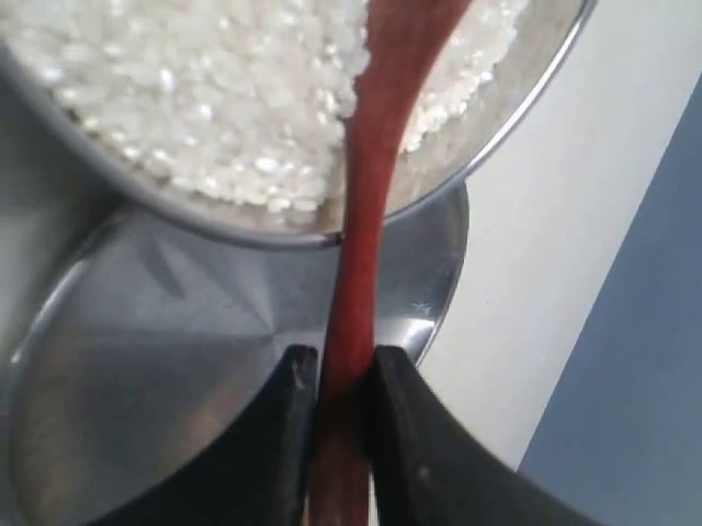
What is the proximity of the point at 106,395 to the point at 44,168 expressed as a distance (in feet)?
0.265

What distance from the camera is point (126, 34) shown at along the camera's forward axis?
6.9 cm

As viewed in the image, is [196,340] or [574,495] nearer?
[196,340]

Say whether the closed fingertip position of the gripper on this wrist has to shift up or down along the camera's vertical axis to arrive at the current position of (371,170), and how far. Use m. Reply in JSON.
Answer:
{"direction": "up", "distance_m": 0.045}

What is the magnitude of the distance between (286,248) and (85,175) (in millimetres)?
65

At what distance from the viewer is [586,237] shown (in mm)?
441

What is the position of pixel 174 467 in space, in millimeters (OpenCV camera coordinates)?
(-69, 89, 214)

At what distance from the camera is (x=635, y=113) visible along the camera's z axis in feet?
1.244

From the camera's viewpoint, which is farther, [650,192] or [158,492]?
[650,192]

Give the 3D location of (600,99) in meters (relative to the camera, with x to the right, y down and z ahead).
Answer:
(0.151, -0.085, 0.328)

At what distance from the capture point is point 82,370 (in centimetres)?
16.1

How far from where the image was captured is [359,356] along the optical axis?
104 millimetres

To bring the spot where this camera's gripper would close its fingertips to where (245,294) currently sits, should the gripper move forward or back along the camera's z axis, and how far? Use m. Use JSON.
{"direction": "forward", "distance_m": 0.079}

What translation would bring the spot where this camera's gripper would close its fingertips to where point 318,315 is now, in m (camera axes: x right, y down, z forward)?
(-0.013, 0.000, 0.115)

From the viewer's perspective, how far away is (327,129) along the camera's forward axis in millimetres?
101

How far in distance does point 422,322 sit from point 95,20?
23.3 cm

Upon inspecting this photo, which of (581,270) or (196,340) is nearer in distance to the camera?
(196,340)

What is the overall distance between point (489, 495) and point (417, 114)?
3.30 inches

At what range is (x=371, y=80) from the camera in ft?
0.325

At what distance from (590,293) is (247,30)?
523 mm

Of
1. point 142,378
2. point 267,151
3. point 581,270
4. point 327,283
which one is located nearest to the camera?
point 267,151

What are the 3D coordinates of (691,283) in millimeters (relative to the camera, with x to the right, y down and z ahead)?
(310, 39, 494)

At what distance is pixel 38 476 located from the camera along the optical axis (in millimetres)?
165

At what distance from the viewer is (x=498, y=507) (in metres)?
0.062

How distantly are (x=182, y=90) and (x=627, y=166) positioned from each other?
1.386ft

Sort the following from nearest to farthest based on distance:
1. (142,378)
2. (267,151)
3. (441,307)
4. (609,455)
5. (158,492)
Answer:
(158,492)
(267,151)
(142,378)
(441,307)
(609,455)

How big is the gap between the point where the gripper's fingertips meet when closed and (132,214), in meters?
0.070
